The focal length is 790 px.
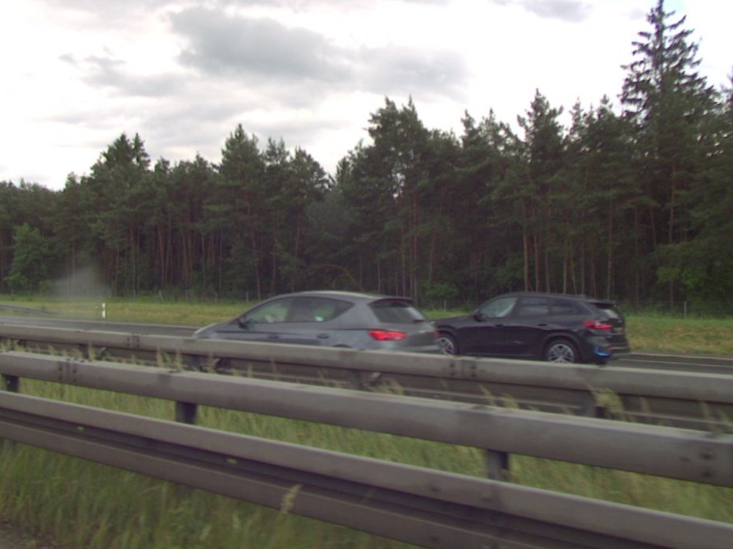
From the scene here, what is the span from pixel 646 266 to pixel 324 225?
24.4 metres

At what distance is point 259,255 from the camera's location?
6474 cm

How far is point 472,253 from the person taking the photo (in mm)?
58788

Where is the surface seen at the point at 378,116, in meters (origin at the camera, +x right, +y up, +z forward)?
(0.77, 11.46, 59.04)

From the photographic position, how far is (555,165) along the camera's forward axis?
50472mm

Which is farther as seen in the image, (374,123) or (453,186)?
(374,123)

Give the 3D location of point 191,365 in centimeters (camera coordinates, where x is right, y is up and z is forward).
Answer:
(-185, -93, 823)

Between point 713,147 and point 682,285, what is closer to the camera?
point 713,147

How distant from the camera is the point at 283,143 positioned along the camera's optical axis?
221ft

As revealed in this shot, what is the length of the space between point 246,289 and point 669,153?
34480 mm

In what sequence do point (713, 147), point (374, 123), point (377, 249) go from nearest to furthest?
point (713, 147) < point (374, 123) < point (377, 249)

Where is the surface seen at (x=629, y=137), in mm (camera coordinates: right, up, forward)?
(16359, 8374, 51531)

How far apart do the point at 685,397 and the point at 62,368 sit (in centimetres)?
731

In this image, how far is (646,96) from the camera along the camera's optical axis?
57.7 metres

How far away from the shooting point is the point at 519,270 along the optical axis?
53118mm

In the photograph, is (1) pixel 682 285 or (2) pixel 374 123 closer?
(1) pixel 682 285

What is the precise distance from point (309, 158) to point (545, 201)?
77.2ft

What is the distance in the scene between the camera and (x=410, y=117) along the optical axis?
185 ft

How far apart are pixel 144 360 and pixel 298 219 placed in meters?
58.8

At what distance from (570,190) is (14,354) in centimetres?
4419

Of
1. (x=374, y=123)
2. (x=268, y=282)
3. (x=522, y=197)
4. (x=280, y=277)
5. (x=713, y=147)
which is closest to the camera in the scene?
(x=713, y=147)

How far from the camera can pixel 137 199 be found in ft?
231

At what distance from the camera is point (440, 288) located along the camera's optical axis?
54.9 metres
